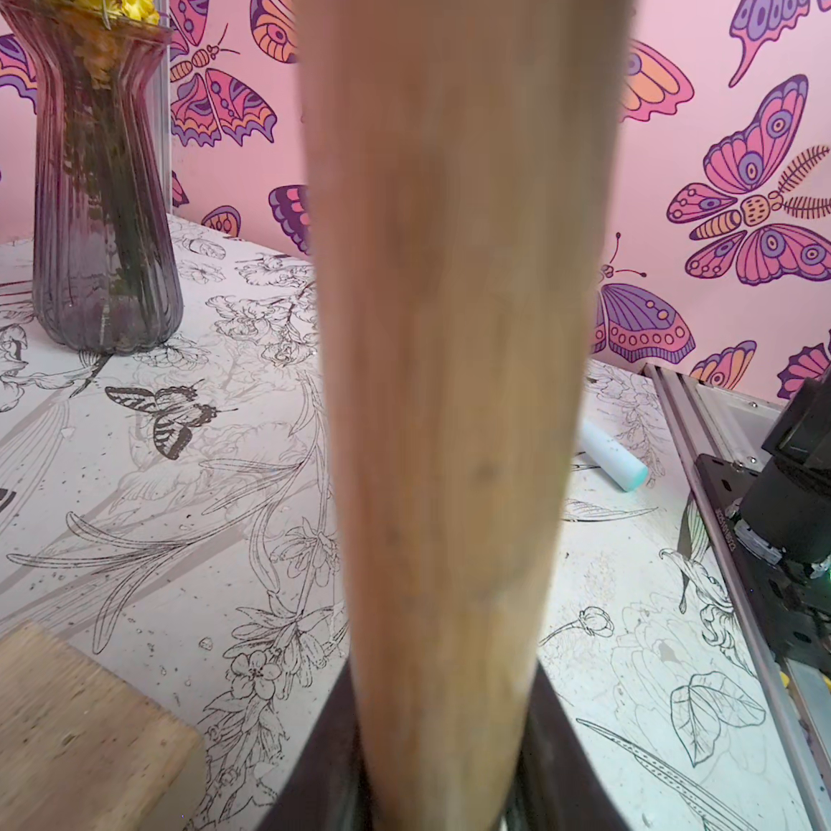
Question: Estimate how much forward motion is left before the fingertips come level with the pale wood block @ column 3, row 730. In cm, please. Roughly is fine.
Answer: 3 cm.

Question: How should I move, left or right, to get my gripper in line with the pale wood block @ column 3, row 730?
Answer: Left.

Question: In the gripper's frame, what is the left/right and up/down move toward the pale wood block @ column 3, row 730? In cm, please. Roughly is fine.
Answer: Left by 14 cm / down by 7 cm.

